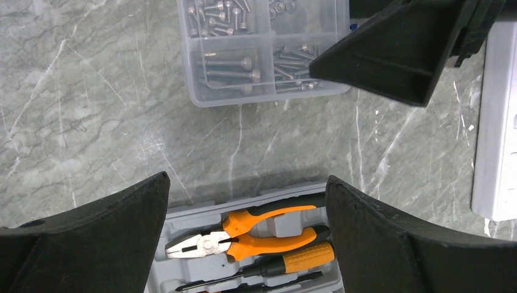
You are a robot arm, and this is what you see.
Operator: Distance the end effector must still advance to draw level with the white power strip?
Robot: ~2.7 inches
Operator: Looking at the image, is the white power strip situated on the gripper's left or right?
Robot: right
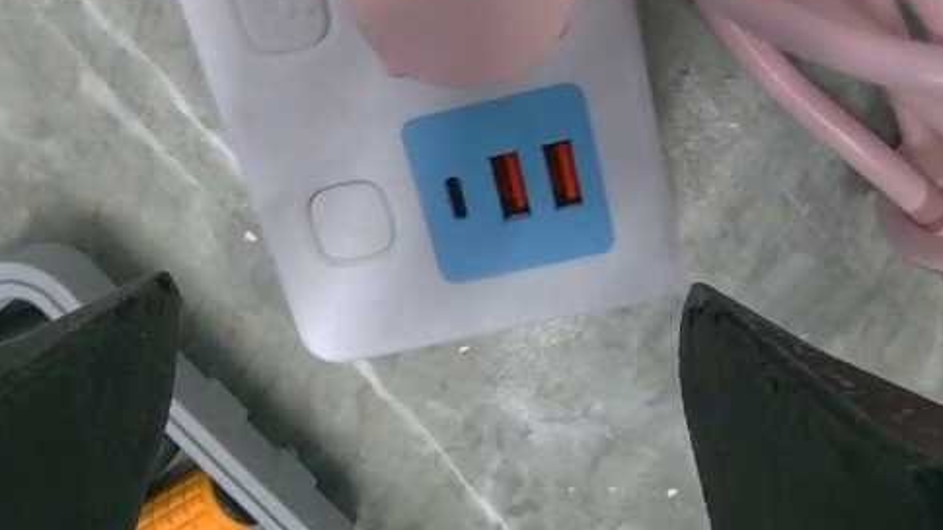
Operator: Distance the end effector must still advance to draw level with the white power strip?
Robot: ~0.6 inches
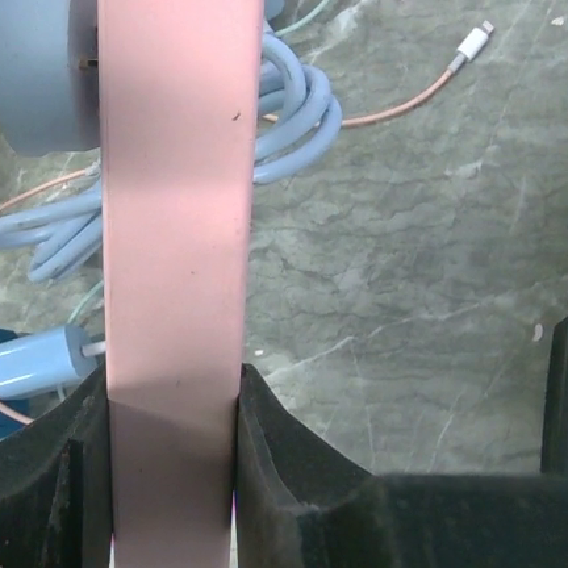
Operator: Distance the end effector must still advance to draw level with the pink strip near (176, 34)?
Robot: ~0.5 inches
